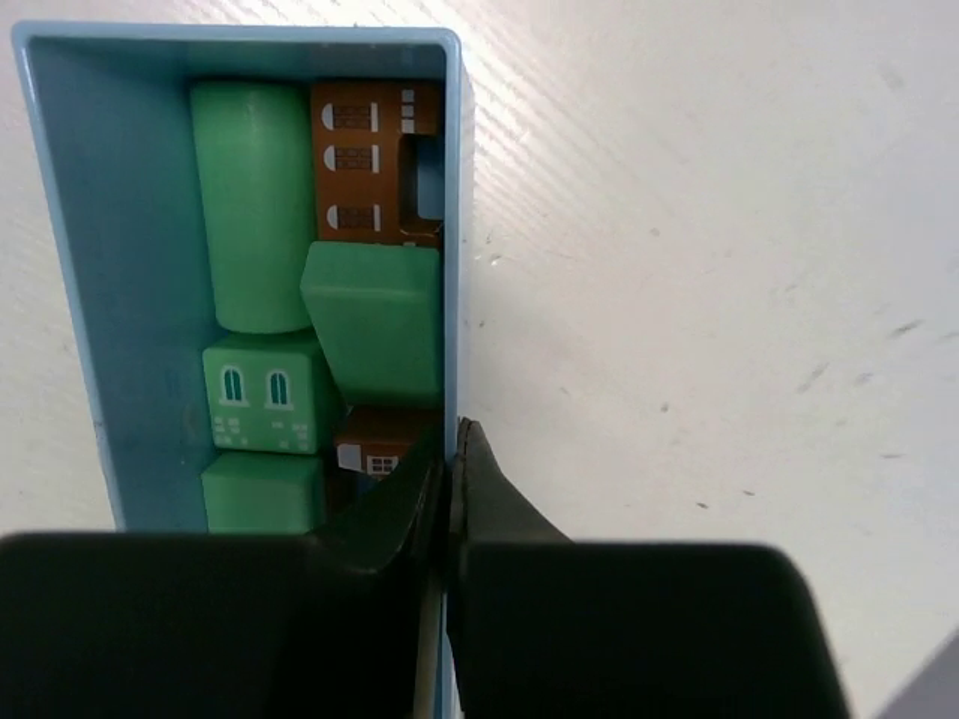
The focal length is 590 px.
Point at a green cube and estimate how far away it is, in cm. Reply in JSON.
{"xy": [255, 493], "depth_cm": 15.2}
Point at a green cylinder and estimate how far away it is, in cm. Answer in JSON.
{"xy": [250, 126], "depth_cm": 12.8}
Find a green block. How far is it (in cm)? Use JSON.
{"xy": [370, 295], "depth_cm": 12.8}
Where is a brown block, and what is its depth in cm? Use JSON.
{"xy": [367, 123], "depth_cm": 13.0}
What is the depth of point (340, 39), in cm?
9.5
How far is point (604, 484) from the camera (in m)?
0.24
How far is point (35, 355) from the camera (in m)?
0.18
